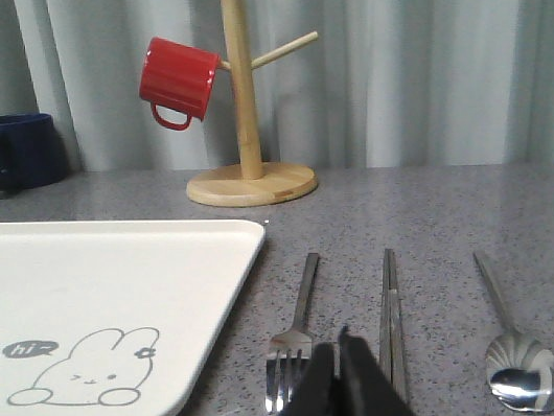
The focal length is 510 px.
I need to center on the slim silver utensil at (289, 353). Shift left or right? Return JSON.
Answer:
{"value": "left"}
